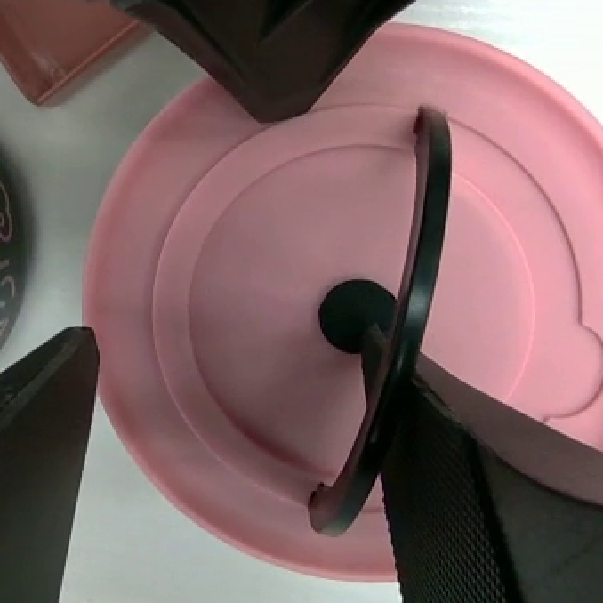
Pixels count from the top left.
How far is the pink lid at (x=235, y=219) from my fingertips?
About 2.7 centimeters from the pink lid at (x=235, y=219).
